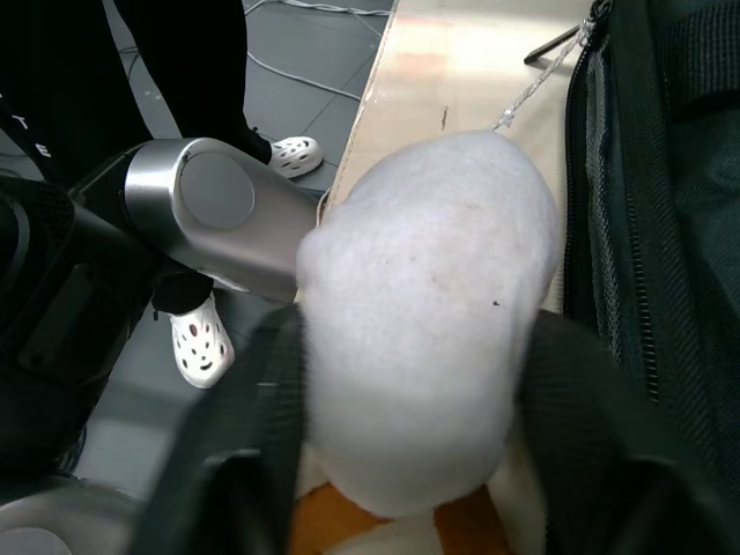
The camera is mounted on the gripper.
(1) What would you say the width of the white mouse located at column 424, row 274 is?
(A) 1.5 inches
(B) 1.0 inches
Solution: (A)
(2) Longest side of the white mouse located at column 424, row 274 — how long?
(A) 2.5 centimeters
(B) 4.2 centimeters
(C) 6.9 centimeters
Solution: (C)
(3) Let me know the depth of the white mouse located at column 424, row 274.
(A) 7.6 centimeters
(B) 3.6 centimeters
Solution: (A)
